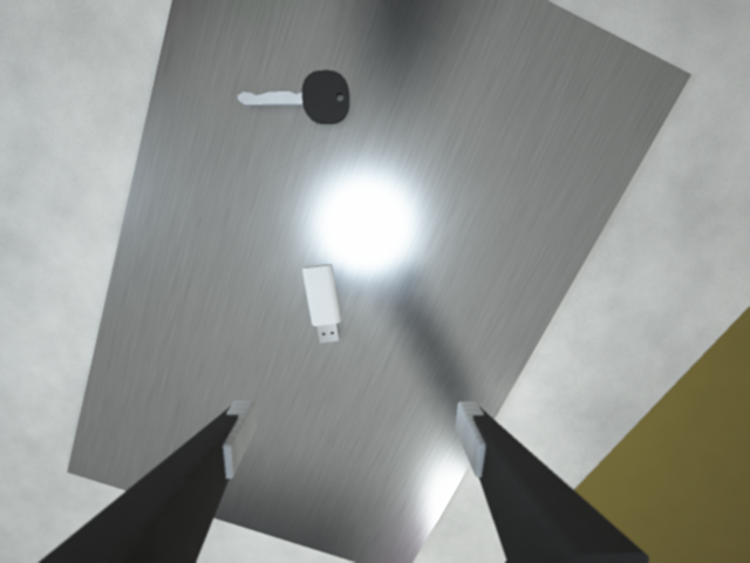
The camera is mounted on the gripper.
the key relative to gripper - Left: 24 millimetres, up: 129 millimetres, forward: 82 millimetres
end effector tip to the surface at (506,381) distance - 130 millimetres
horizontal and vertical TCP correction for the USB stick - Left: 21 millimetres, up: 20 millimetres
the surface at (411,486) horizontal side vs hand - Right
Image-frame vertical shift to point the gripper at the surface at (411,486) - Down
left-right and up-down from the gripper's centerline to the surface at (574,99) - Right: 116 millimetres, up: 129 millimetres
